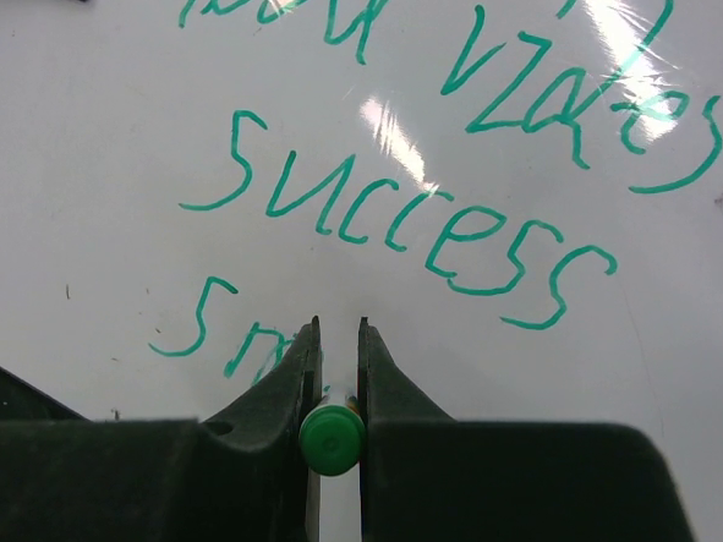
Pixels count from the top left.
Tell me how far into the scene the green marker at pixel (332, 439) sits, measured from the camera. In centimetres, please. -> 7.3cm.
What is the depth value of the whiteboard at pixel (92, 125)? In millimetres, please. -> 204mm.
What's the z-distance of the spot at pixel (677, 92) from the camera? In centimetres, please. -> 16.1cm.
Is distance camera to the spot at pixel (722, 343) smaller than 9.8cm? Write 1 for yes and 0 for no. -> 0
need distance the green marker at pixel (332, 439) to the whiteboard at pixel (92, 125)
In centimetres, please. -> 19.3cm.
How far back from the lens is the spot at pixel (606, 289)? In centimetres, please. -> 17.8cm.
